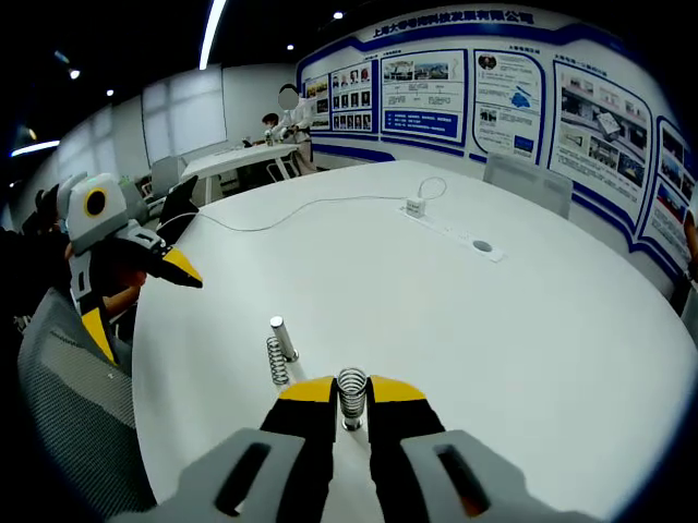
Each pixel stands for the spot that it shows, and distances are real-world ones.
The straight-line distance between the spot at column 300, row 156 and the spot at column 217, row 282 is 2354 mm.
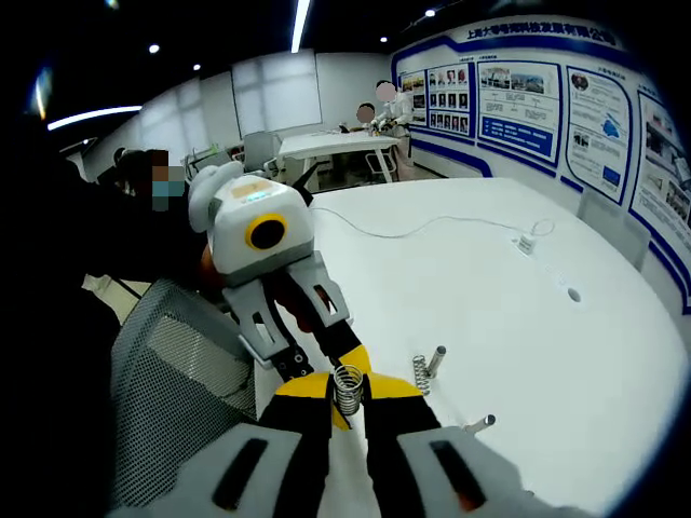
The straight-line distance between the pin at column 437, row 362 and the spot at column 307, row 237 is 185 mm.
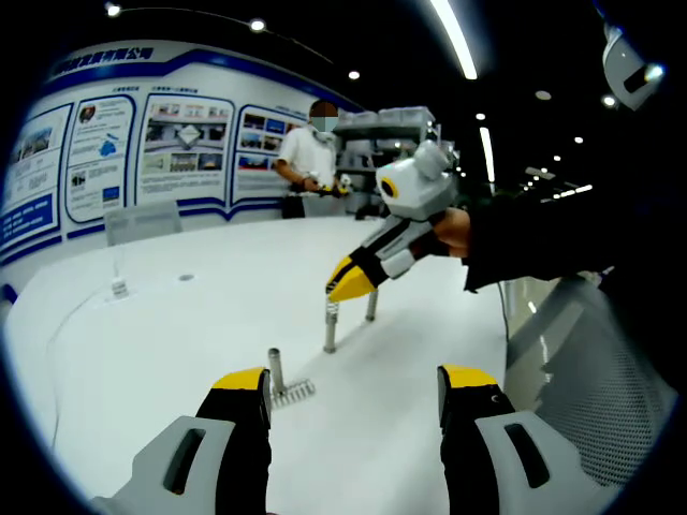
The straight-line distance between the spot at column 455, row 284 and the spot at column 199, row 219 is 2230 mm.
